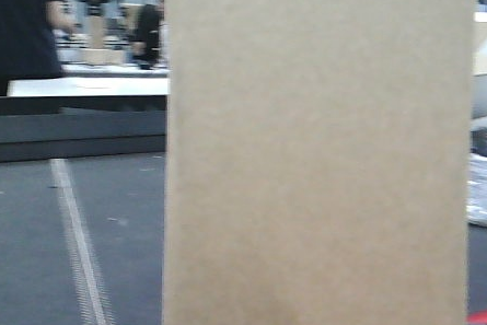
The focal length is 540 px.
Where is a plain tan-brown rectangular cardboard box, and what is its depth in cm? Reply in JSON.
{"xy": [322, 83], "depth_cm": 8.6}
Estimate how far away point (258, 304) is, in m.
0.087
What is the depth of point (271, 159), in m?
0.087
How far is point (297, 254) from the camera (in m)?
0.087
